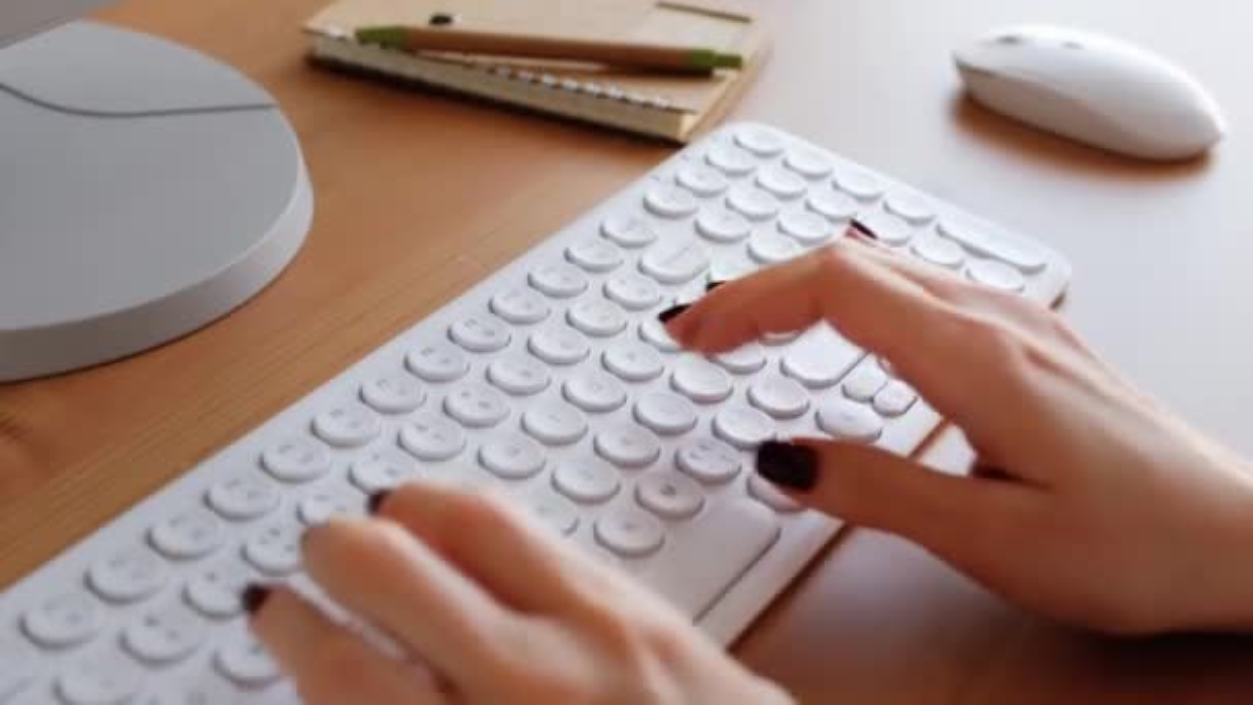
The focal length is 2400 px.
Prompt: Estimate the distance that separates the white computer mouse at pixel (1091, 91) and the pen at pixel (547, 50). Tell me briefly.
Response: 6.6 inches

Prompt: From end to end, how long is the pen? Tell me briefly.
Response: close to 4.7 inches

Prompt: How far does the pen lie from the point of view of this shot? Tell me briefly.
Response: Maybe 29.1 inches.

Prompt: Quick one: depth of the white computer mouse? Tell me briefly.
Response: 28.9 inches or so.

